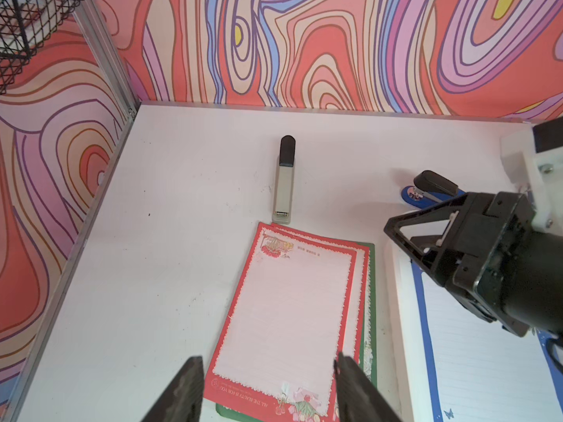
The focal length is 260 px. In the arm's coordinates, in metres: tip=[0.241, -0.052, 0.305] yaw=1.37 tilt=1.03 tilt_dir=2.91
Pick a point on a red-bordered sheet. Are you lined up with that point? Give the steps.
Red-bordered sheet: pixel (283, 408)
Going straight down, the gripper lands at: (256, 390)
Gap right in the picture ≈ 0.036 m
Gap up in the picture ≈ -0.019 m
Picture right, in the arm's axes = (cos(yaw), sin(yaw)) = (cos(1.37), sin(1.37)) = (0.199, 0.980)
Picture up, in the arm's axes = (-sin(yaw), cos(yaw)) = (-0.980, 0.199)
Move = gap right · picture right + gap up · picture up = 0.036 · (0.199, 0.980) + (-0.019) · (-0.980, 0.199) = (0.026, 0.031) m
Goal = tip + move = (0.241, -0.052) + (0.026, 0.031) = (0.267, -0.021) m
Distance to move = √(0.026² + 0.031²) = 0.040 m
Lined up (within 0.02 m)? 0.040 ≥ 0.02, so no
